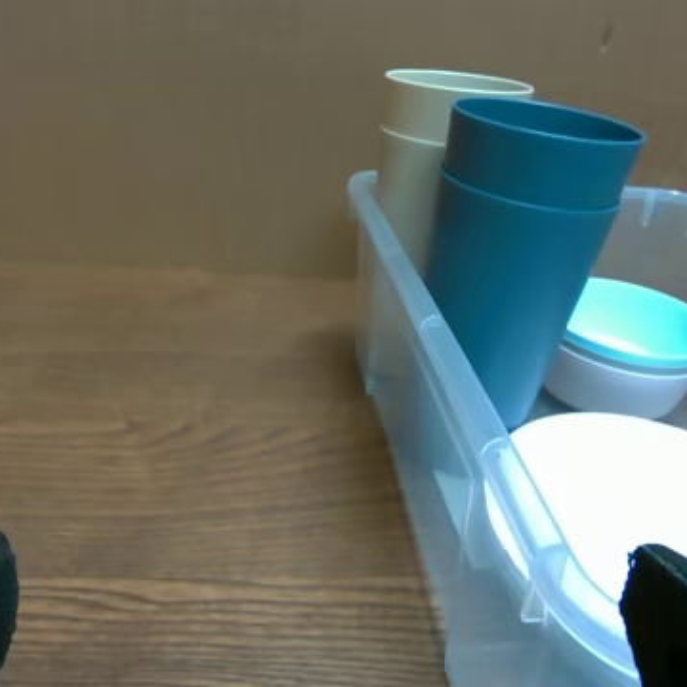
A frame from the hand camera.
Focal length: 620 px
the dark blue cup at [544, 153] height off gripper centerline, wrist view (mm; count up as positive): 31
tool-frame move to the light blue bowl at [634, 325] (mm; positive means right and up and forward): (234, -120, 357)
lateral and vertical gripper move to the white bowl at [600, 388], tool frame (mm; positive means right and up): (180, -130)
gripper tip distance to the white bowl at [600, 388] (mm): 357
